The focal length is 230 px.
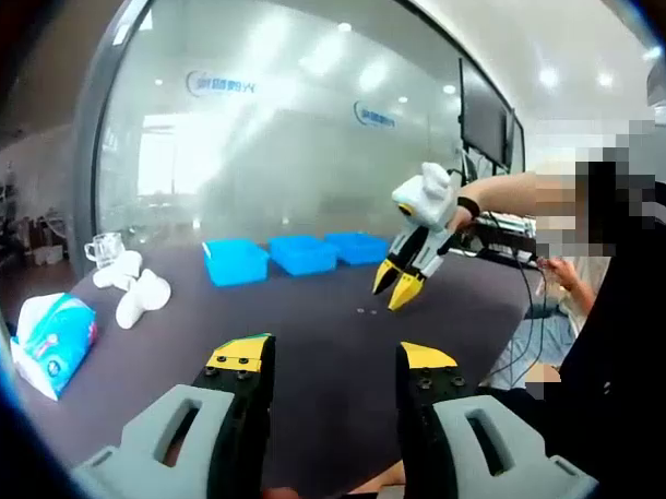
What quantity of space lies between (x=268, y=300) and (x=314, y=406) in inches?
9.48

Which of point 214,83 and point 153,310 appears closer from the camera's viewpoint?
point 153,310

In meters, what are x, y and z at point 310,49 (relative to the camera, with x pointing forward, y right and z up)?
(0.638, -0.092, 0.759)

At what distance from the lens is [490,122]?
0.771 metres

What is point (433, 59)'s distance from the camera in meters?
0.968

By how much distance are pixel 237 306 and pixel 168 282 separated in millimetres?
210

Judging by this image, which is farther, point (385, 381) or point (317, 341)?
point (317, 341)

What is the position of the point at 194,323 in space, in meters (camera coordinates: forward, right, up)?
(0.286, -0.204, -0.110)

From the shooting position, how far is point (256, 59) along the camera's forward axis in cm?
55.9

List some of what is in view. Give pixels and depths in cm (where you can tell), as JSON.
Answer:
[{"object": "tissue pack", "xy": [51, 330]}, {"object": "blue bins", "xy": [236, 262], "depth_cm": 42.6}, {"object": "glass cup", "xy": [100, 251]}]

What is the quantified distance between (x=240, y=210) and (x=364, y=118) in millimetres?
606

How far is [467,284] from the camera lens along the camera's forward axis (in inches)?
19.45

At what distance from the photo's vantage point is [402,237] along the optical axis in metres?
0.360

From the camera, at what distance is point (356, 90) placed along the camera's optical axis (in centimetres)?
78.4

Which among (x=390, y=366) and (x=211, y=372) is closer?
(x=211, y=372)

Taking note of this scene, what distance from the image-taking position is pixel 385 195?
0.991 meters

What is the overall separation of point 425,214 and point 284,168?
1.876ft

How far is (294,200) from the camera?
2.555 ft
